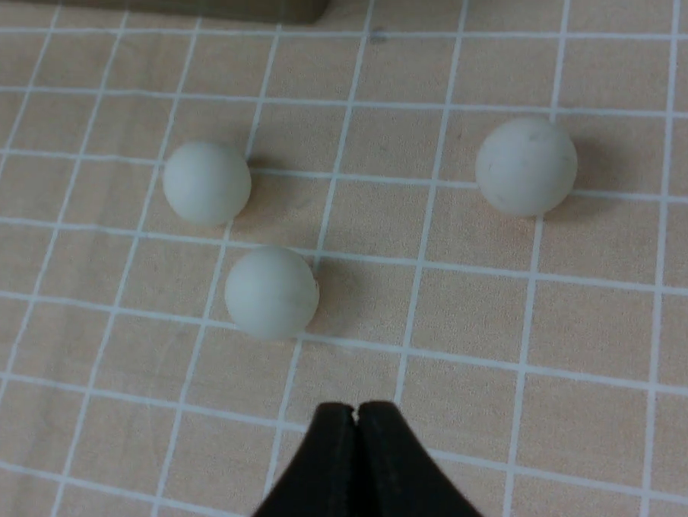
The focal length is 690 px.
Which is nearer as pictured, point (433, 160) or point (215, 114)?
point (433, 160)

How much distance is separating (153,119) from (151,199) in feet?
0.157

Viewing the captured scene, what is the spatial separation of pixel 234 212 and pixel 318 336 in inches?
2.79

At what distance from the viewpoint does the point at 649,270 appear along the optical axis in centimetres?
28.3

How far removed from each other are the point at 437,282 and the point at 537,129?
0.249ft

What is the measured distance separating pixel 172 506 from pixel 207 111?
0.197 metres

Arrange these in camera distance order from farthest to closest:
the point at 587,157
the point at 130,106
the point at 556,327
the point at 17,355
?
the point at 130,106 → the point at 17,355 → the point at 587,157 → the point at 556,327

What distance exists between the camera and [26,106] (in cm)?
39.5

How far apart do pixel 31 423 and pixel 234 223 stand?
5.29 inches

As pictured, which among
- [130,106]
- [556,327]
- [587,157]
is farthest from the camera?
[130,106]

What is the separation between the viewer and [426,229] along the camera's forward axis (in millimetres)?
312

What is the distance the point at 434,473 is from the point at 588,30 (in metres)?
0.292

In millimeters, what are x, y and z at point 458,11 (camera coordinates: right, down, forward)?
(57, -123, 348)

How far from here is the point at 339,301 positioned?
30.9cm

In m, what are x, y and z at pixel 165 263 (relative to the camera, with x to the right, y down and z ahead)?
(-0.088, 0.003, 0.337)

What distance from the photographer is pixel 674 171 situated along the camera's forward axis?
295 mm

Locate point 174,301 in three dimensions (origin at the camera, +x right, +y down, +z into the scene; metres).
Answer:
(-0.081, 0.020, 0.328)

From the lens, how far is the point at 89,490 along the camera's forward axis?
11.99 inches

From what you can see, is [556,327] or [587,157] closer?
[556,327]

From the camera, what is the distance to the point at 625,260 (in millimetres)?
286

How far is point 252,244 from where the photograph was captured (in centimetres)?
33.0

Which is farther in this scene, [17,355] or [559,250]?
[17,355]

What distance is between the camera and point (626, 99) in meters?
0.311
